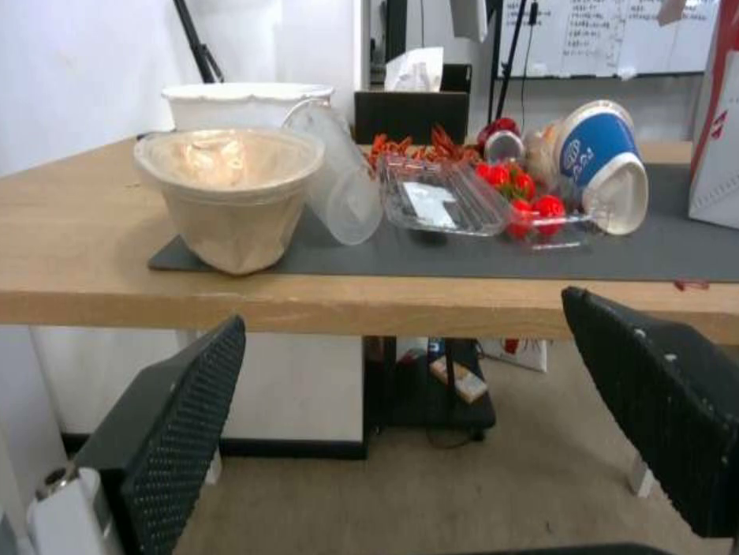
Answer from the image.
Judge whether the surface at (63, 515) lies more than 3 centimetres away from the camera. Answer in JSON.
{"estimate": true}
Is the surface at (69, 91) farther from the camera than the surface at (434, 399)? Answer in JSON.
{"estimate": false}
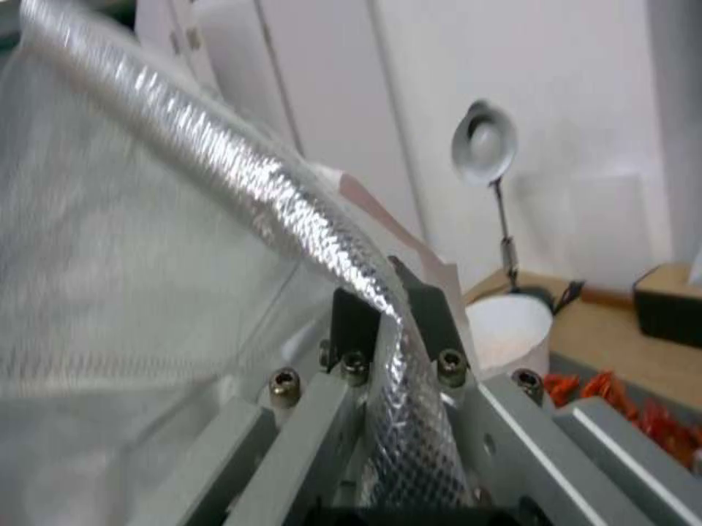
Judge whether the surface at (570, 127) lies more than 170 centimetres away from the camera. Answer in JSON.
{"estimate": false}
Is the surface at (678, 101) farther from the camera than the surface at (425, 78)? Answer in JSON.
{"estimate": false}
